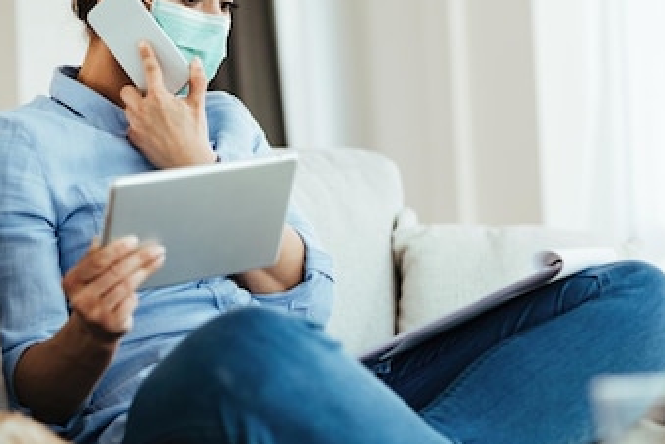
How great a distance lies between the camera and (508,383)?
1.61 m

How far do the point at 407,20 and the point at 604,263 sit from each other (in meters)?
2.54

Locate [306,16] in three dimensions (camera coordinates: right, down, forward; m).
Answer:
(-0.08, -0.63, 4.40)

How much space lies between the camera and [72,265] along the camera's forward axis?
1708 millimetres

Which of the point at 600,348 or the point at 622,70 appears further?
the point at 622,70

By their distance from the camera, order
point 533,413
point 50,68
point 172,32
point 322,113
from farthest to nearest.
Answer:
point 322,113 > point 50,68 > point 172,32 > point 533,413

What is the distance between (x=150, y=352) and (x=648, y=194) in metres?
2.24

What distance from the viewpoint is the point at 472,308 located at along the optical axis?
1653 mm

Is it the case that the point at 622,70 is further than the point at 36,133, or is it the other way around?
the point at 622,70

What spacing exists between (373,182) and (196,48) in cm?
59

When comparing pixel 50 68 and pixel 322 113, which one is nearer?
pixel 50 68

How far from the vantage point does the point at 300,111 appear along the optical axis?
174 inches

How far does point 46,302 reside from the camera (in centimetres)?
163

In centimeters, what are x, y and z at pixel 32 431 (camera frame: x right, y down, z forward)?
(-24, 17, 115)

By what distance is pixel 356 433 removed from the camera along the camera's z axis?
4.20ft

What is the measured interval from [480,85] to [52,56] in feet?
3.90

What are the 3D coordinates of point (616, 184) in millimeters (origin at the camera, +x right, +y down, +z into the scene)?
(737, -97, 3713)

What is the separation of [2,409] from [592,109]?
8.27 feet

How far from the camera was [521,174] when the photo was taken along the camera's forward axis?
3.91 meters

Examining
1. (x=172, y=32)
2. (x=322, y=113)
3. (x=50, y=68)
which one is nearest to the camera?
(x=172, y=32)

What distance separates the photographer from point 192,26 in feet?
6.33

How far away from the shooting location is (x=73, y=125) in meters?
1.79

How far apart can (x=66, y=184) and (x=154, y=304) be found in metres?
0.18
